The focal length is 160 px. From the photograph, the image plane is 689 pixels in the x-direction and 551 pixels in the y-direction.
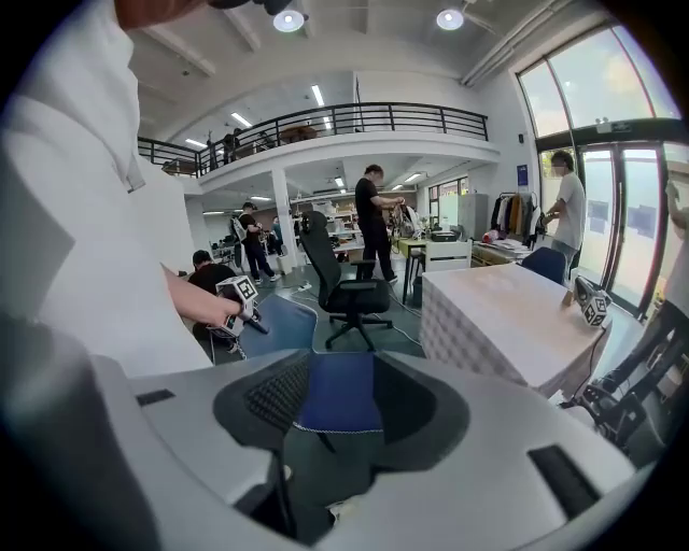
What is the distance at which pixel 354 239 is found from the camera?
4.14m

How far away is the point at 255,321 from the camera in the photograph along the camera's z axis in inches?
16.62

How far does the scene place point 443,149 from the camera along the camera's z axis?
2760 millimetres

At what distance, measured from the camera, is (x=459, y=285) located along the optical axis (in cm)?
63.4

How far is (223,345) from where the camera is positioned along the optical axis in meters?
1.42

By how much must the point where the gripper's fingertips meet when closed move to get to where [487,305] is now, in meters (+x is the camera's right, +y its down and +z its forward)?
(0.525, 0.060, 0.364)

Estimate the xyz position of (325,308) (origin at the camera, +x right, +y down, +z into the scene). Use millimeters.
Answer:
(-139, 273, 1262)

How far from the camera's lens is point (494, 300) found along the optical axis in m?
0.48

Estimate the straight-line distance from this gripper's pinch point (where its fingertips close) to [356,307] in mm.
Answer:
1059

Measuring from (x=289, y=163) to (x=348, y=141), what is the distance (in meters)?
1.33

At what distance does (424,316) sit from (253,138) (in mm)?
5213

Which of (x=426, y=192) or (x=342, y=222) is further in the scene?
(x=426, y=192)

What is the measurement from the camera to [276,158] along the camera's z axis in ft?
9.93

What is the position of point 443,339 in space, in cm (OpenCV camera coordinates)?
(42.2, 27.9, 60.1)

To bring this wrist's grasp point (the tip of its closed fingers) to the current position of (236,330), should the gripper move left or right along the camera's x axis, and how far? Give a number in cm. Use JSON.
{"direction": "left", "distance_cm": 25.9}

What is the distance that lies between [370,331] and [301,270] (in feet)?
8.53

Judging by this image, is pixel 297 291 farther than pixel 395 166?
No

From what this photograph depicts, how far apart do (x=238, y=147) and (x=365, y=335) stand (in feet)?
17.12

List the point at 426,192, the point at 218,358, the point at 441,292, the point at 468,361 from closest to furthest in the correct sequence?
1. the point at 468,361
2. the point at 441,292
3. the point at 218,358
4. the point at 426,192

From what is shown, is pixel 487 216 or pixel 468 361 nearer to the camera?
pixel 468 361

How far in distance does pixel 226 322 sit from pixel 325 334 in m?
1.32

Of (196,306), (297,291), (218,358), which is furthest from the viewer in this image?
(297,291)

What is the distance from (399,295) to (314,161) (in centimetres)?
317.1

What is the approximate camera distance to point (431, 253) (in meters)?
1.06

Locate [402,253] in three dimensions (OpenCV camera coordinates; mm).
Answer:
(677, -234, 1810)

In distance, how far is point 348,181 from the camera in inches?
195.77

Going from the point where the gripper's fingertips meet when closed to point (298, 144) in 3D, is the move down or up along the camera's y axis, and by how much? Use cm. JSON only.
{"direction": "up", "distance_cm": 275.0}
